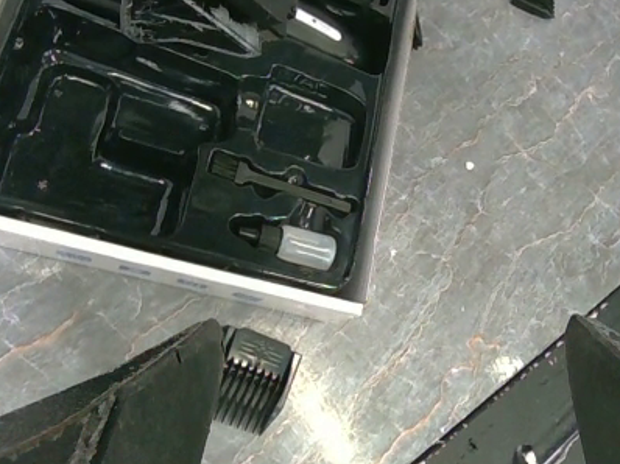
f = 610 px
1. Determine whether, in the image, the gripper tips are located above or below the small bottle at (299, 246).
below
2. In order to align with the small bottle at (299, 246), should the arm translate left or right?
left
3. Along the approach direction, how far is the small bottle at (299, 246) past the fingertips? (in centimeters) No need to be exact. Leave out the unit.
13
